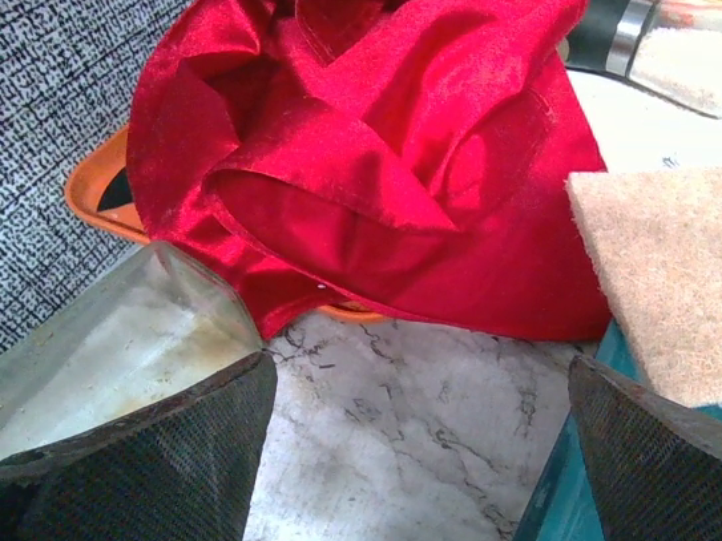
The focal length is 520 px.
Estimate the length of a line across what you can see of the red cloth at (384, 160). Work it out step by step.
Physical size ≈ 26.0 cm
Endpoints: (128, 160), (601, 160)
Size in the image = 601 - 128 = 473 px
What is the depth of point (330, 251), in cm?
25.9
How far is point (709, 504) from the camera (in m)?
0.074
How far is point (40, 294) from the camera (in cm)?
29.7
